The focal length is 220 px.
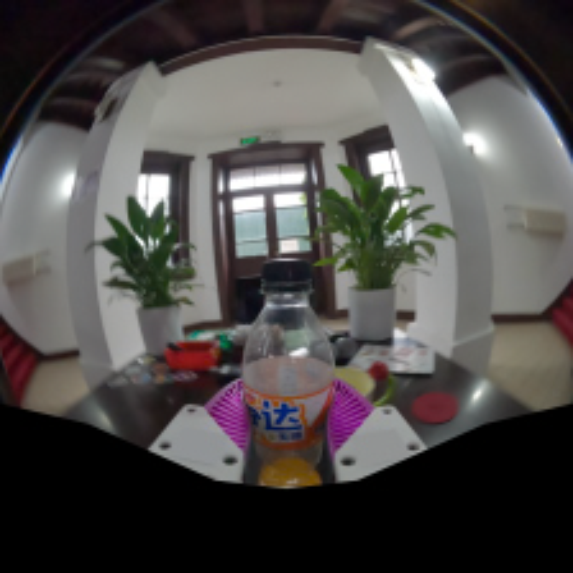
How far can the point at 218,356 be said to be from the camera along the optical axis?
587 mm

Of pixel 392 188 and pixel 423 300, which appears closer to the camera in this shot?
pixel 392 188

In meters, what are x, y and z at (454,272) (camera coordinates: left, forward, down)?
(-0.917, 0.979, -0.071)

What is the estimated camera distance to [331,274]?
3.61 meters

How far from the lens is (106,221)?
1085 millimetres

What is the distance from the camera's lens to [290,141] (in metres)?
3.27

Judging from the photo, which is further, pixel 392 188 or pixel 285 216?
pixel 285 216

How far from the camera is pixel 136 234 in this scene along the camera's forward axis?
0.60 m

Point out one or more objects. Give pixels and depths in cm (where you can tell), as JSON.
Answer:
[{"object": "dark-framed door", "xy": [267, 216], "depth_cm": 386.6}, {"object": "dark table", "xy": [154, 390], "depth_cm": 40.8}, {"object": "clear plastic bottle", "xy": [287, 384]}]

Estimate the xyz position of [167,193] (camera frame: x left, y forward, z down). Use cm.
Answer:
(222.5, 343.9, -170.3)

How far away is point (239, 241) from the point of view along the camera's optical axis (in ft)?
12.93

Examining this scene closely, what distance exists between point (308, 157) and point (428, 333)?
3.58 meters

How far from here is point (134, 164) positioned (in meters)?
1.30

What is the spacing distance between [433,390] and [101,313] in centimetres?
162.7

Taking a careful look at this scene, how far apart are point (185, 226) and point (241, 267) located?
1255 millimetres

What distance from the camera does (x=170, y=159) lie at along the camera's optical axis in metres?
2.98

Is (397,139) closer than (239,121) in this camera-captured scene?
Yes

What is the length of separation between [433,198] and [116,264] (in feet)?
5.35
